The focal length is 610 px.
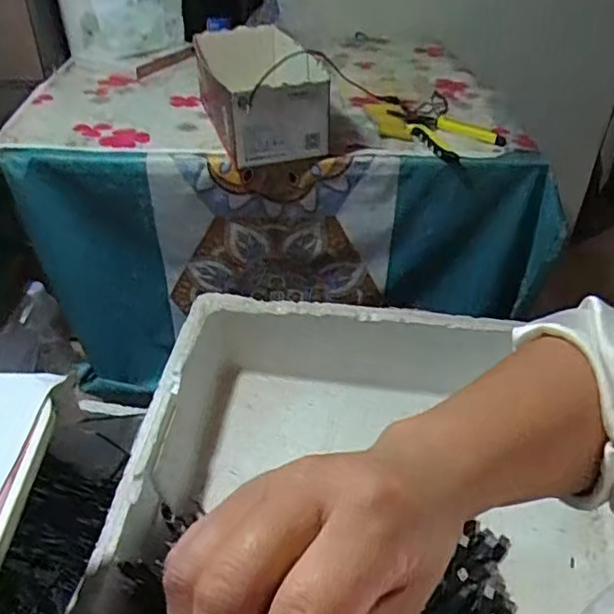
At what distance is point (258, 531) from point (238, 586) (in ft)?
0.053

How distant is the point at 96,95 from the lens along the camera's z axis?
2.894 feet

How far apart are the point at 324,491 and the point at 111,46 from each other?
37.08 inches

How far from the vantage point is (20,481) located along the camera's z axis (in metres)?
0.397

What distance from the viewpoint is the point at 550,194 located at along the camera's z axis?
796 mm

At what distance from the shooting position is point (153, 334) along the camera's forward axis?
90.5cm

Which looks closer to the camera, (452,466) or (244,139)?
(452,466)

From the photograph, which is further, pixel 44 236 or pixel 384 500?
pixel 44 236

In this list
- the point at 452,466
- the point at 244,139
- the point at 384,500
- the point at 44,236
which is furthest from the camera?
the point at 44,236

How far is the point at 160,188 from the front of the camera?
761 millimetres

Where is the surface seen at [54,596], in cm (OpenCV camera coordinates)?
(-33.2, 38.1, 79.6)

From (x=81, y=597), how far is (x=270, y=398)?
358 millimetres

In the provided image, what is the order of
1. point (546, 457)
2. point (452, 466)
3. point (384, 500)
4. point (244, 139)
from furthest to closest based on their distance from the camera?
1. point (244, 139)
2. point (546, 457)
3. point (452, 466)
4. point (384, 500)

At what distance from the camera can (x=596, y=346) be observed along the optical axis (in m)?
0.323

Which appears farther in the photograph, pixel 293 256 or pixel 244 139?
pixel 293 256

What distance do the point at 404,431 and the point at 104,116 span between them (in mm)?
716

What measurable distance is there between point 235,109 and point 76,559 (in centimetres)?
62.7

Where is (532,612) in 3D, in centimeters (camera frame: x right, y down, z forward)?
(26.3, 35.5, 70.5)

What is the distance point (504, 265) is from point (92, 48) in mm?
726

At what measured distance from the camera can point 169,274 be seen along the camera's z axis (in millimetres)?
850

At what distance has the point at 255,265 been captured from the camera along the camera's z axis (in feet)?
2.776

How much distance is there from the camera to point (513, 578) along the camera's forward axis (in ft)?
2.365

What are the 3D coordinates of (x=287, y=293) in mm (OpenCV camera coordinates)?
(-28, -20, 882)
